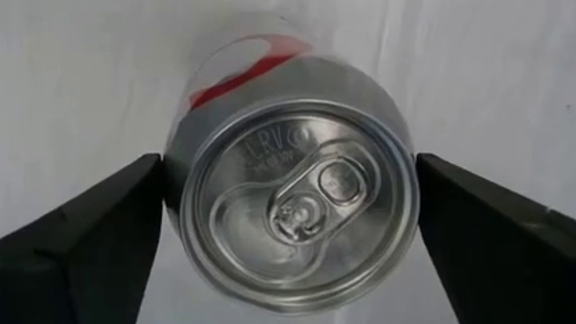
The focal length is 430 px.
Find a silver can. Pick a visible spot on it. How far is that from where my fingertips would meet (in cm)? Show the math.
Where the fingertips would meet: pixel (296, 176), depth ≈ 10.9 cm
Silver can: pixel (292, 194), depth ≈ 10.6 cm
Ahead = object depth - fingertip depth = 10.6 - 10.9 = -0.3 cm
Right of the fingertips ≈ -0.1 cm
Down from the fingertips ≈ 0.4 cm
Total distance = sqrt(ahead^2 + right^2 + down^2) = sqrt((-0.3)^2 + (-0.1)^2 + 0.4^2) = 0.5 cm
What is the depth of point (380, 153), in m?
0.11
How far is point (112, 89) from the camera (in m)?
0.22
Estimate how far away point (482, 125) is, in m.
0.23
